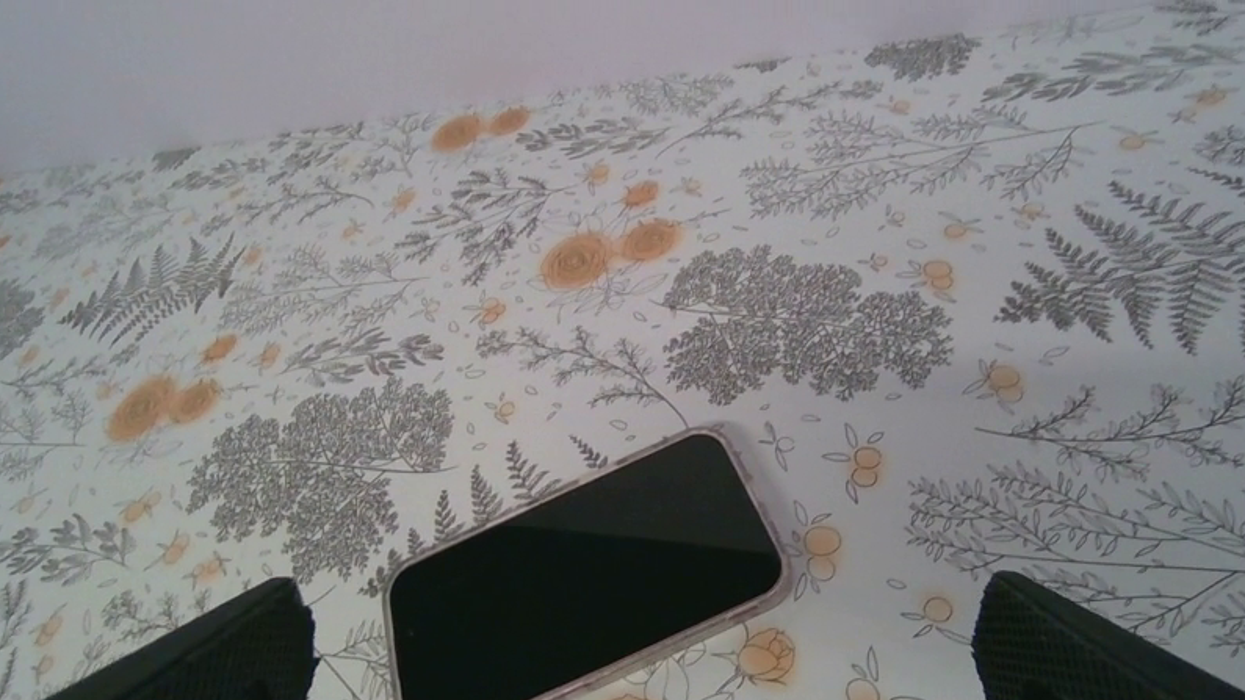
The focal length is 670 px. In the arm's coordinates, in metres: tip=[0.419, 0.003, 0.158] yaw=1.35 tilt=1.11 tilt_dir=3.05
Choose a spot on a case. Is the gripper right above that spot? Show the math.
Case: at (772, 595)
Going straight down, the gripper lands: below the picture
Gap right in the picture ≈ 0.007 m
Gap up in the picture ≈ 0.051 m
Picture right, in the arm's axes = (cos(yaw), sin(yaw)) = (cos(1.35), sin(1.35)) = (0.219, 0.976)
Picture up, in the arm's axes = (-sin(yaw), cos(yaw)) = (-0.976, 0.219)
Move = gap right × picture right + gap up × picture up = 0.007 × (0.219, 0.976) + 0.051 × (-0.976, 0.219) = (-0.048, 0.018) m
Goal = tip + move = (0.419, 0.003) + (-0.048, 0.018) = (0.371, 0.021) m
Length of the move = √((-0.048)² + 0.018²) = 0.051 m
Lined up (within 0.02 m)? 0.051 ≥ 0.02, so no
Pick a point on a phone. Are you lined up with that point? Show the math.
Phone: at (625, 567)
Going straight down, the gripper lands: below the picture
Gap right in the picture ≈ -0.045 m
Gap up in the picture ≈ 0.065 m
Picture right, in the arm's axes = (cos(yaw), sin(yaw)) = (cos(1.35), sin(1.35)) = (0.219, 0.976)
Picture up, in the arm's axes = (-sin(yaw), cos(yaw)) = (-0.976, 0.219)
Move = gap right × picture right + gap up × picture up = -0.045 × (0.219, 0.976) + 0.065 × (-0.976, 0.219) = (-0.073, -0.030) m
Goal = tip + move = (0.419, 0.003) + (-0.073, -0.030) = (0.346, -0.027) m
Length of the move = √((-0.073)² + (-0.030)²) = 0.079 m
Lined up (within 0.02 m)? 0.079 ≥ 0.02, so no
